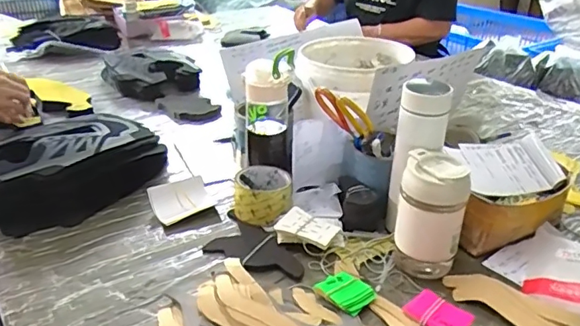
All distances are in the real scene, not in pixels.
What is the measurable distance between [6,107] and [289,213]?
67.8 centimetres

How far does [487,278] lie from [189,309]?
1.235ft

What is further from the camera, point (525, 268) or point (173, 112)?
point (173, 112)

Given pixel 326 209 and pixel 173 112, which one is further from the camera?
pixel 173 112

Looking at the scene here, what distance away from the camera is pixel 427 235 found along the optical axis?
2.121 feet

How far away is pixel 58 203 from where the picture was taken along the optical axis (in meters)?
0.798

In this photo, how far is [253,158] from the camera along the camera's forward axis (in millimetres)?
805

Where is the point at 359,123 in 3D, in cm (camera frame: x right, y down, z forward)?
(11.0, -6.2, 79.9)

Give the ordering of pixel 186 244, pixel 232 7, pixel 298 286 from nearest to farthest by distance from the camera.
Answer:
1. pixel 298 286
2. pixel 186 244
3. pixel 232 7

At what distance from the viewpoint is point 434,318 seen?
1.904ft

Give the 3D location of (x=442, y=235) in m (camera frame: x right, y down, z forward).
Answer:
(0.193, 0.092, 0.640)

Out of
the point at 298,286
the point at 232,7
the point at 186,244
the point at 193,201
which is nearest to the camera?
the point at 298,286

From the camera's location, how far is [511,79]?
1.630 m

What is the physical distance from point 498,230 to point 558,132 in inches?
18.72

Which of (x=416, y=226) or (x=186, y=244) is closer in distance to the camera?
(x=416, y=226)

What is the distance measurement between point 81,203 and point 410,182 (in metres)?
0.518

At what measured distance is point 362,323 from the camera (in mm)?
596

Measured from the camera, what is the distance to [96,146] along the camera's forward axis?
0.810 m

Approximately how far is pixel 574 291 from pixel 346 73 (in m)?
0.451

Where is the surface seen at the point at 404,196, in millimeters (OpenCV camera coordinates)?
(146, 43, 644)

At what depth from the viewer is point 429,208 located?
2.062ft

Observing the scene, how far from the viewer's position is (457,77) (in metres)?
0.918

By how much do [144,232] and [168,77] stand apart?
59.5 centimetres
